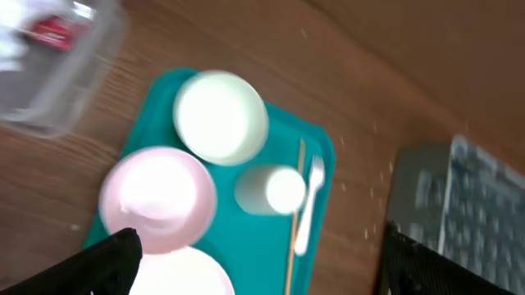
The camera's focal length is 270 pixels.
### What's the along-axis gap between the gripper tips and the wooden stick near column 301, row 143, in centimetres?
32.6 cm

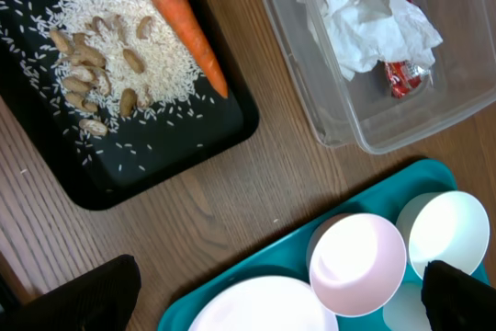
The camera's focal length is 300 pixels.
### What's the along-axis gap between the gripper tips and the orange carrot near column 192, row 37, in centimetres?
23.7 cm

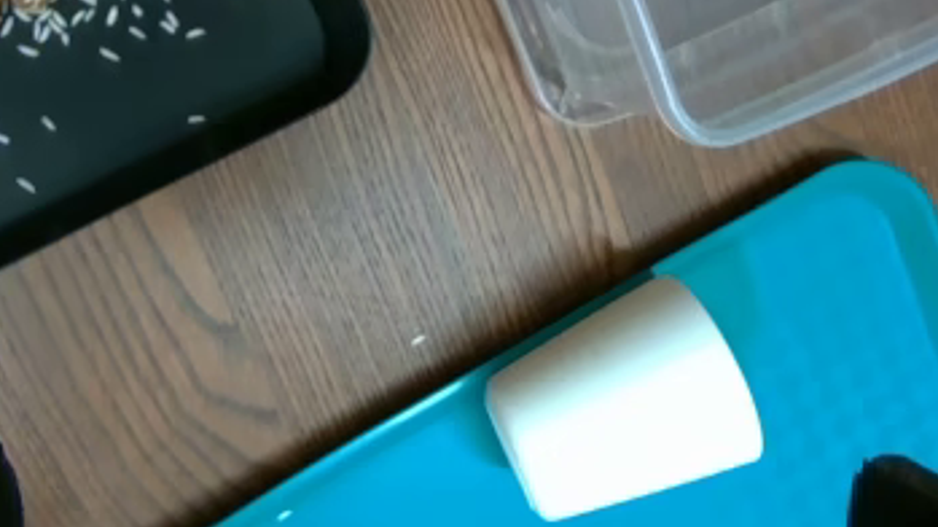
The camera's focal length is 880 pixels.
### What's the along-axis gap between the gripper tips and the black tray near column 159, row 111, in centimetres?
22.5 cm

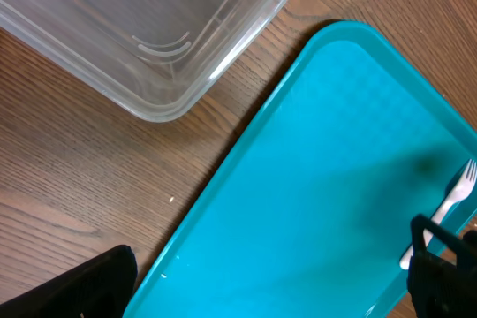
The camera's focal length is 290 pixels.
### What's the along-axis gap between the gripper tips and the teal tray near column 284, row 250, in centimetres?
17.4 cm

